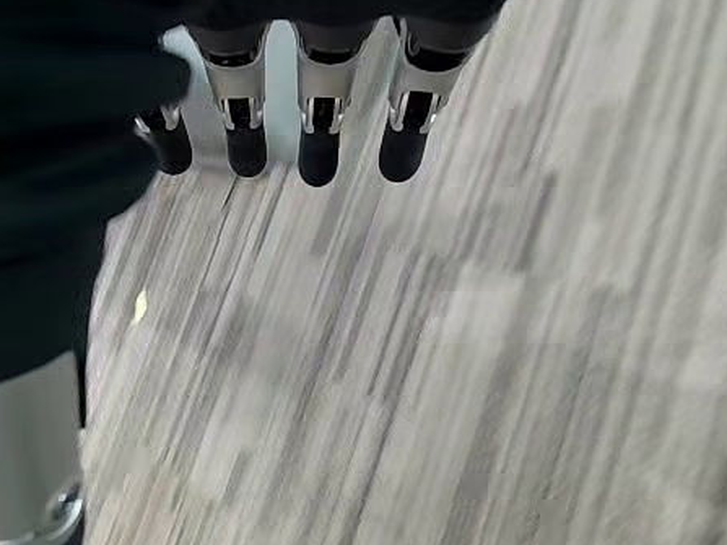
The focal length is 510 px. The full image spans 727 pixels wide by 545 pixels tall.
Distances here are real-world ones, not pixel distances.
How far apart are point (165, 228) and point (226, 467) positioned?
18.31 inches

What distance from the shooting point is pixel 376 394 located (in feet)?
2.284

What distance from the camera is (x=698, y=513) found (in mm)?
527

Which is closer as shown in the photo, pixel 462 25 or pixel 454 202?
pixel 462 25

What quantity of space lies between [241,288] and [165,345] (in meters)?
0.205

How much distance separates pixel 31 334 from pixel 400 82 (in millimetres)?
117

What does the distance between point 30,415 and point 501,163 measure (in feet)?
2.181

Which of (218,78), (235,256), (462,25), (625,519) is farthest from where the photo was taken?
(235,256)

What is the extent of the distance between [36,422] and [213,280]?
83.7 centimetres

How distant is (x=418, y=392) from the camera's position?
2.195 feet

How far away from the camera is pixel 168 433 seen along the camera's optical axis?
86.1 cm

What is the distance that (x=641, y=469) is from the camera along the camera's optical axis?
0.553 meters

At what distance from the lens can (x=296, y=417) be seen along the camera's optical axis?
74.5cm

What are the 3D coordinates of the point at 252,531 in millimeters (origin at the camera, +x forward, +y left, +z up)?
(747, 166, -392)

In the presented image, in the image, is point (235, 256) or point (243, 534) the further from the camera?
point (235, 256)

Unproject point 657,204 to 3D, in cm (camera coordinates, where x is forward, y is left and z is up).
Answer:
(59.1, -30.0, 7.0)

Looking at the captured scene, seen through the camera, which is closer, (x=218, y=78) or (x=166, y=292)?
(x=218, y=78)

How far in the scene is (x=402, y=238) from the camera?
71.7 centimetres

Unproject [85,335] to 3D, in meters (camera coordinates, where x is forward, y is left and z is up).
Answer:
(0.073, 0.042, -0.010)

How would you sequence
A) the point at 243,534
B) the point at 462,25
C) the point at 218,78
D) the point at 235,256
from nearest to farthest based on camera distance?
the point at 462,25 < the point at 218,78 < the point at 243,534 < the point at 235,256

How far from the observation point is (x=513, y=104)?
0.684m

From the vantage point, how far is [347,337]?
732 millimetres
